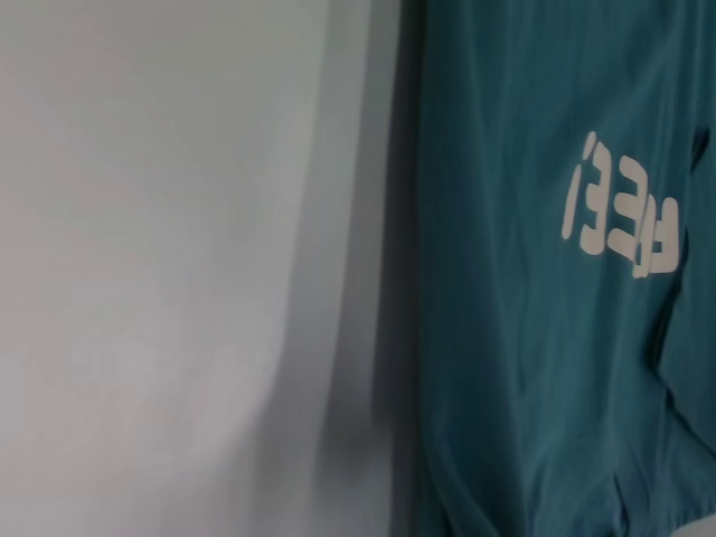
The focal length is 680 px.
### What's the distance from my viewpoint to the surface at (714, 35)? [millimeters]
approx. 461 mm

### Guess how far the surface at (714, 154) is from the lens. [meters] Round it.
approx. 0.48 m

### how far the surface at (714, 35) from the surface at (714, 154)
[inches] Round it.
approx. 3 in

